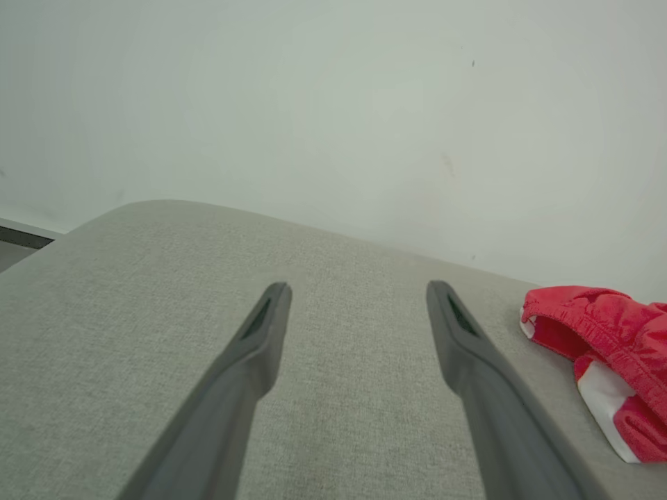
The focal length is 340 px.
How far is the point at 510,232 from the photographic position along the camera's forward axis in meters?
0.670

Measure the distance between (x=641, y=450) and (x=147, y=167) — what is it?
30.73 inches

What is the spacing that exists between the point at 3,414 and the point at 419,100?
23.79 inches

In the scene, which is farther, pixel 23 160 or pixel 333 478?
pixel 23 160

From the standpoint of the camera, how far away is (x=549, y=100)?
21.53 inches

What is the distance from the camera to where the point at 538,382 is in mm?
250

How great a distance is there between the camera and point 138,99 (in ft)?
1.995

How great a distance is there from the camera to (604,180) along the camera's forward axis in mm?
602

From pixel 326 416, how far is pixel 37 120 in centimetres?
78.9

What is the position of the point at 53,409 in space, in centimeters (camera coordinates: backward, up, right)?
(-17.6, -8.1, -14.2)

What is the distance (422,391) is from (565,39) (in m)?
0.594

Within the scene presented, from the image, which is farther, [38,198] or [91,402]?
[38,198]

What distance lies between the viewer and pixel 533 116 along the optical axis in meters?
0.562

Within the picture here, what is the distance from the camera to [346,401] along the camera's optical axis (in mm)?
208

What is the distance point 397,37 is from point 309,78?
0.154m

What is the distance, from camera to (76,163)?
2.231 ft

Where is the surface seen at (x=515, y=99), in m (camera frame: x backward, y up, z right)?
(-0.552, 0.253, 0.305)

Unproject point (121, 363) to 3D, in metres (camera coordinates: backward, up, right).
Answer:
(-0.206, -0.067, -0.125)

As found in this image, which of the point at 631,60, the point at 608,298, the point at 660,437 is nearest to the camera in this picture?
the point at 660,437

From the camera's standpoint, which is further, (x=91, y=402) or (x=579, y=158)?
(x=579, y=158)

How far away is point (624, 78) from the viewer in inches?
20.43

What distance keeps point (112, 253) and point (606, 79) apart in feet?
2.411

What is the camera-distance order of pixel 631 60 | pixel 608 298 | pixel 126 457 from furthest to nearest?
pixel 631 60
pixel 608 298
pixel 126 457
